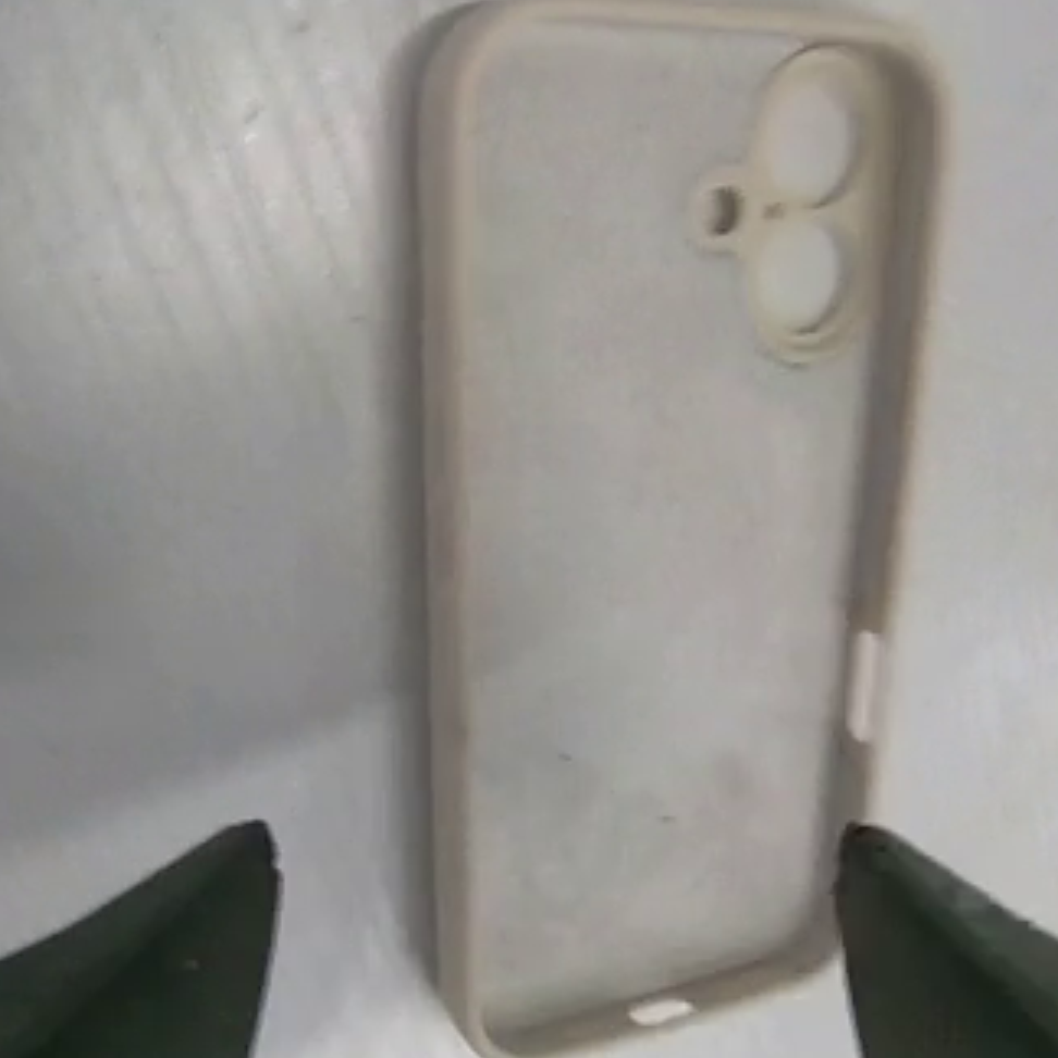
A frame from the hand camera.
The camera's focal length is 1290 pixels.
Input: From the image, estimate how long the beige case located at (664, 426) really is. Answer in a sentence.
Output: Physically, the beige case located at (664, 426) is about 15.5 cm in length.
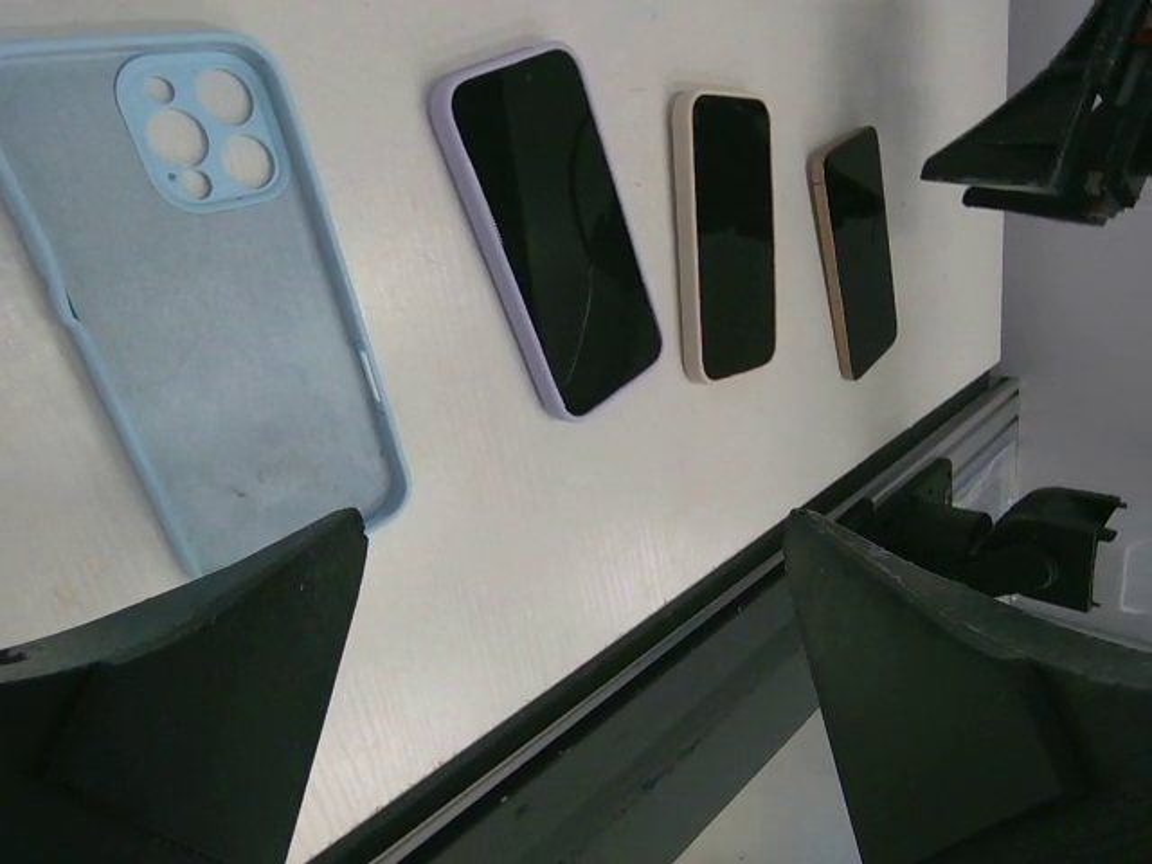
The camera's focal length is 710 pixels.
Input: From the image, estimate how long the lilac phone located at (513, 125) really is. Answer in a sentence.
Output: Physically, the lilac phone located at (513, 125) is about 14.5 cm in length.
